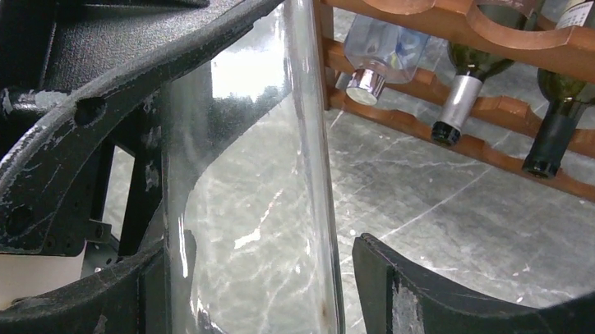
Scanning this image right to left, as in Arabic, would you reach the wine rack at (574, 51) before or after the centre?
before
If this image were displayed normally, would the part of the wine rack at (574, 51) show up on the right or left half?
right
